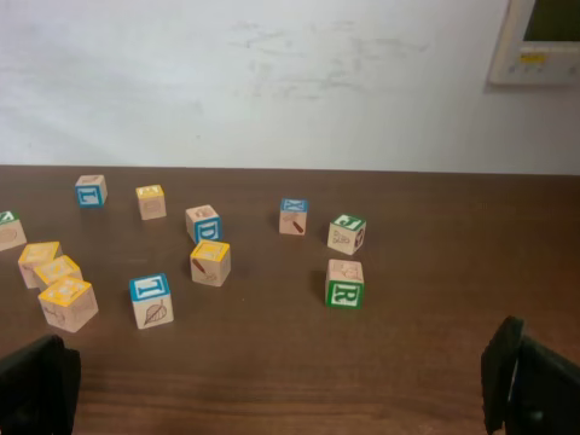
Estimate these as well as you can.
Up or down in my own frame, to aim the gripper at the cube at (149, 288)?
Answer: down
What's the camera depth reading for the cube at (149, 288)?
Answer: about 32.5cm
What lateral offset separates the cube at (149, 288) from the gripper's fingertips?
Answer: 9.3cm left
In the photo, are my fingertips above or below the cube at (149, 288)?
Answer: below
